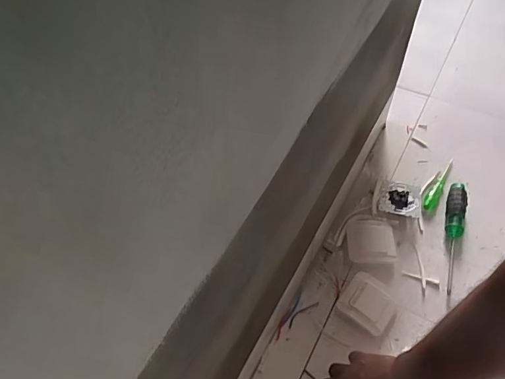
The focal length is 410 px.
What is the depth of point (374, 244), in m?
0.718
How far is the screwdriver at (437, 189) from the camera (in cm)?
80.1
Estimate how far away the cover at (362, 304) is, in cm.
66.1
